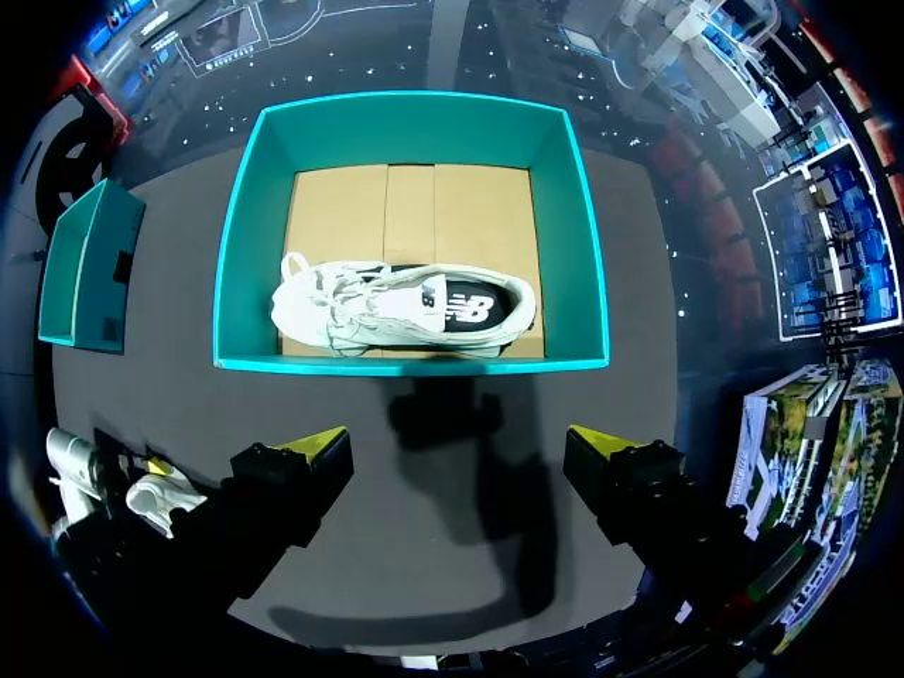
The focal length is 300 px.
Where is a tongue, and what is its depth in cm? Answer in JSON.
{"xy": [418, 302], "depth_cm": 27.0}
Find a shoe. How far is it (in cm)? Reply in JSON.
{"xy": [341, 307], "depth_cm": 26.5}
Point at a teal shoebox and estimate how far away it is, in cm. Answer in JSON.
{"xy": [372, 127], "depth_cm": 30.2}
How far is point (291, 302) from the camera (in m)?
0.28
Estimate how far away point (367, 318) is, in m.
0.26
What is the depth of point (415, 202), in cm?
38.0
